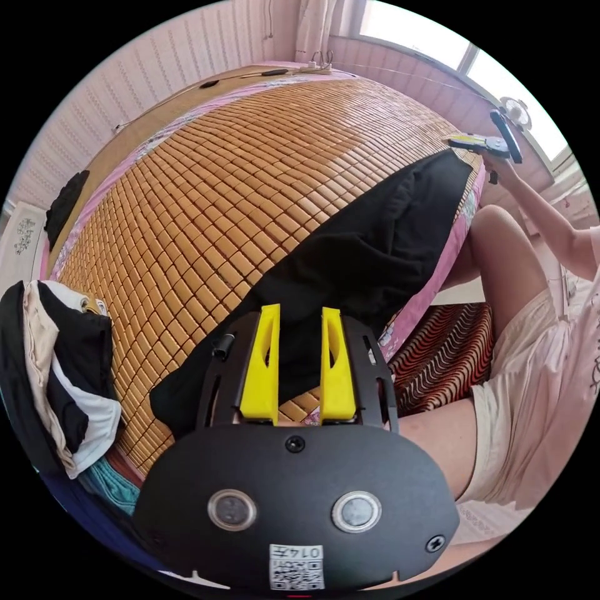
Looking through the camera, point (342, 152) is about 32 cm away.
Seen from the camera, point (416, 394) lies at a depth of 31 cm.
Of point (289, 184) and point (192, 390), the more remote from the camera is point (289, 184).
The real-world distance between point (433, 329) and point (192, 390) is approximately 58 cm.
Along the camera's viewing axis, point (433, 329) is 41 cm out.
